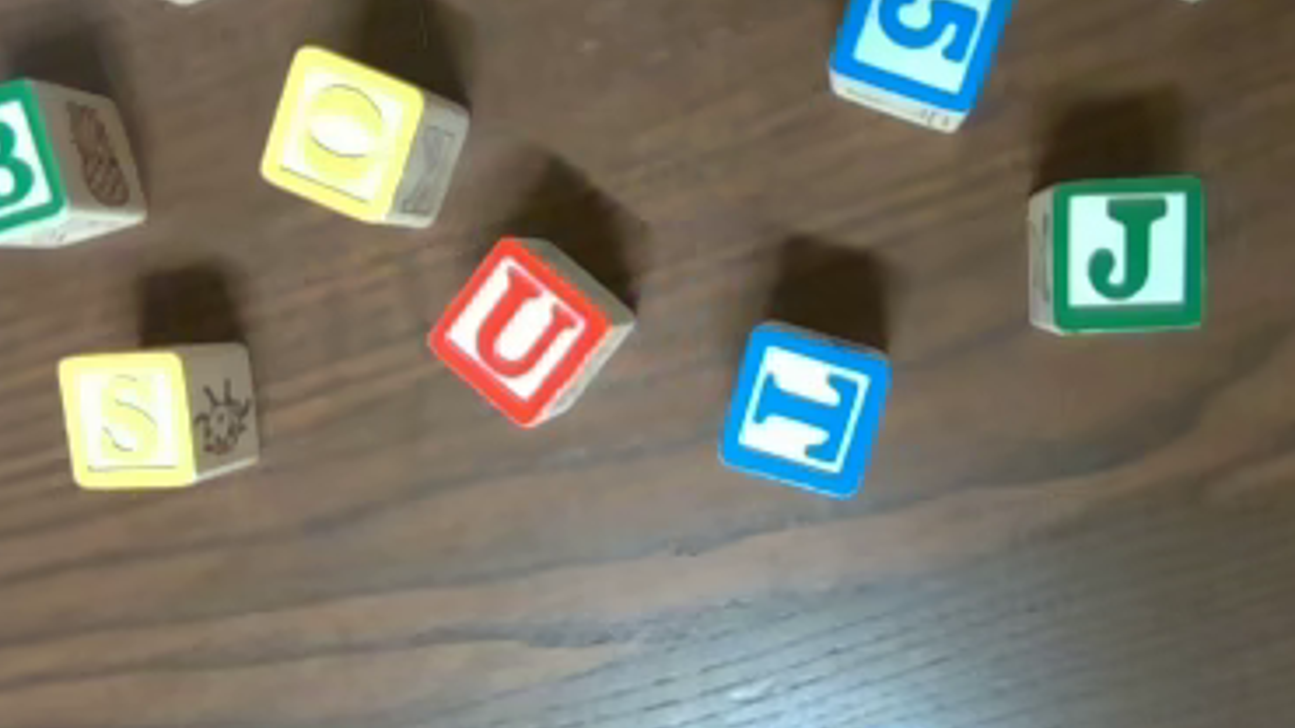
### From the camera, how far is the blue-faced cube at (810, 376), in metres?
Approximately 0.238m

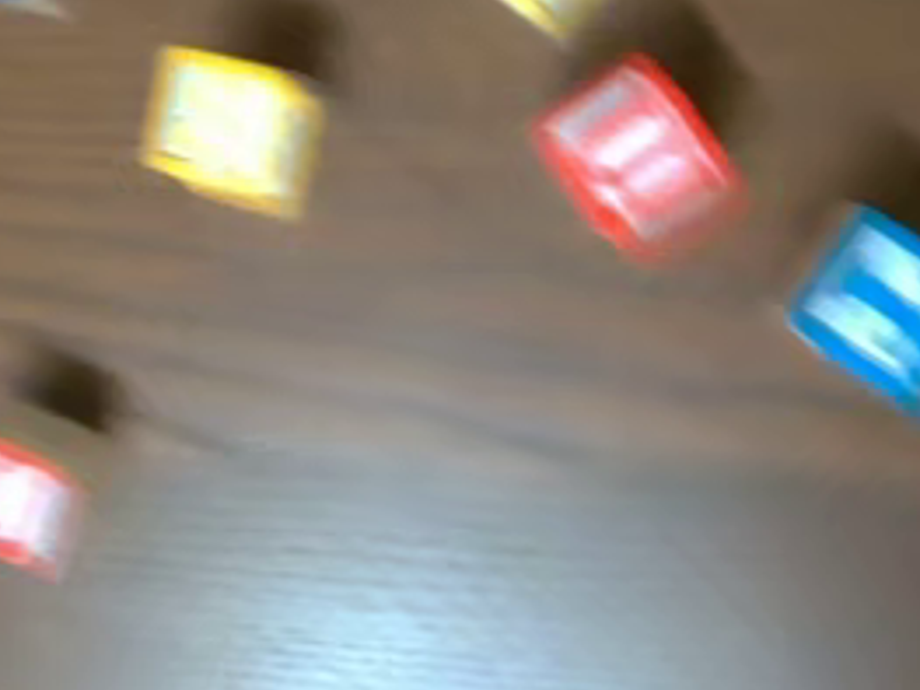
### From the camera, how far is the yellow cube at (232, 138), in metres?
Approximately 0.268m

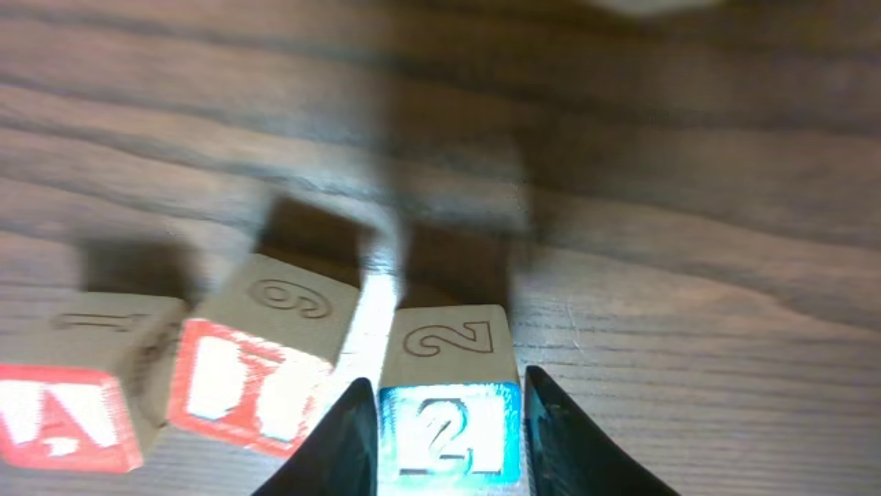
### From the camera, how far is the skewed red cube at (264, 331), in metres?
Approximately 0.090m

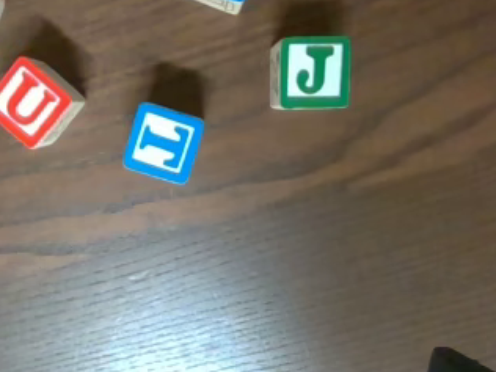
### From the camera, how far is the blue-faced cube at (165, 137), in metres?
Approximately 0.227m

